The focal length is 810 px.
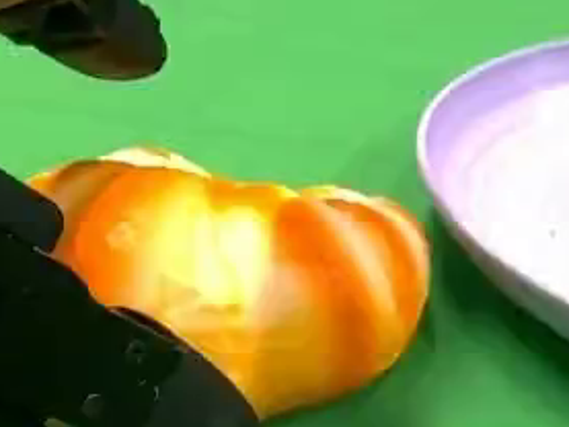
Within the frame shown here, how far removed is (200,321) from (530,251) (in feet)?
0.39

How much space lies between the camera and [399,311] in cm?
16.8

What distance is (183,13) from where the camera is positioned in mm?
448

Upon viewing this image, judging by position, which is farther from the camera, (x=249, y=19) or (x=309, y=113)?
(x=249, y=19)

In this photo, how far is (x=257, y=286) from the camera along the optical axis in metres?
0.15

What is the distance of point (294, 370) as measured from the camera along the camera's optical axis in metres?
0.15

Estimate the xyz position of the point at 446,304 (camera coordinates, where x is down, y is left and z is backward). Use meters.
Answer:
(0.024, -0.042, -0.215)

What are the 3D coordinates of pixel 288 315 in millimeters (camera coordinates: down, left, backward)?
(18, -1, -150)

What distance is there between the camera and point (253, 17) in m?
0.43

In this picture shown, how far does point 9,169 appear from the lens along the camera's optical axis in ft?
0.95

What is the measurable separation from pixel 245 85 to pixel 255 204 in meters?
0.20

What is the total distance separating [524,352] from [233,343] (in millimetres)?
86

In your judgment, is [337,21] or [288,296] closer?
[288,296]

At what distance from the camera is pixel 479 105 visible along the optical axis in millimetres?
272

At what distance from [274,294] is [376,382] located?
2.12 inches

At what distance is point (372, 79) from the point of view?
0.35m

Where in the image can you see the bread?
[253,276]

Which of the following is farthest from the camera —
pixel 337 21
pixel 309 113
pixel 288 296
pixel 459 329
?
pixel 337 21
